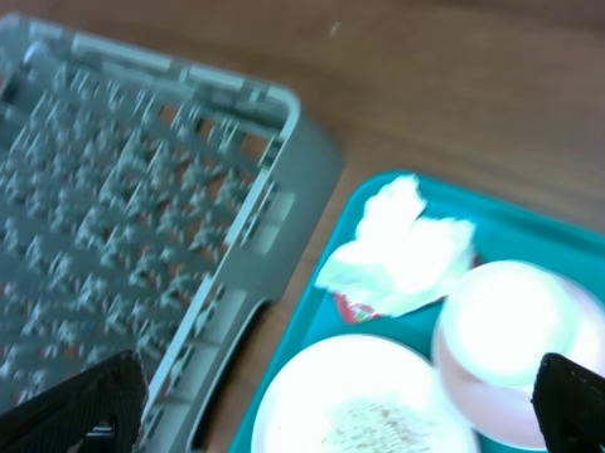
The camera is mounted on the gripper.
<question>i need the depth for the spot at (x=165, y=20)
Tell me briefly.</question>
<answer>0.602 m from the camera.</answer>
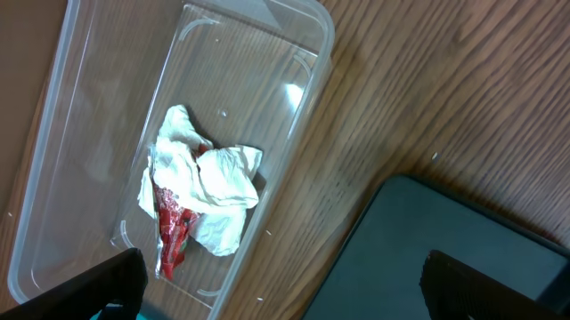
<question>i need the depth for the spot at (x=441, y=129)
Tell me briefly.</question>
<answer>0.240 m from the camera.</answer>
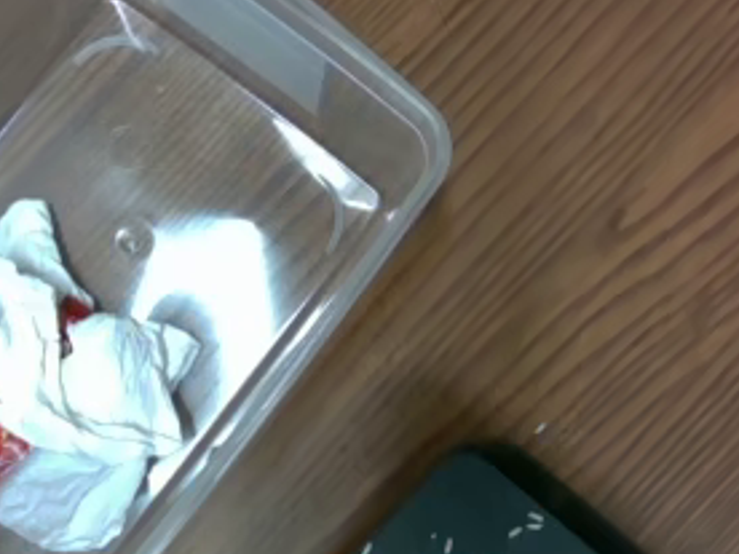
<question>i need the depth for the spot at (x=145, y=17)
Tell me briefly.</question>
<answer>0.388 m from the camera.</answer>
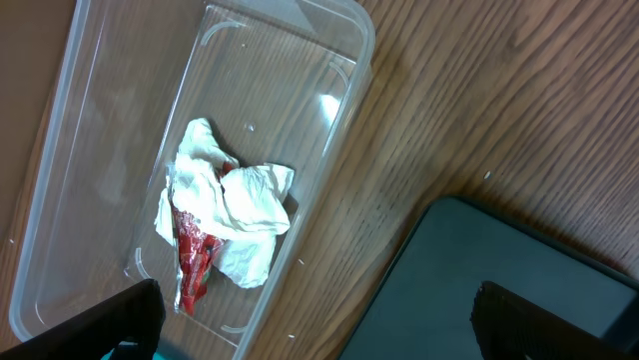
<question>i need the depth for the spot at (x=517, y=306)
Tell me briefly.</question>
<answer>0.075 m from the camera.</answer>
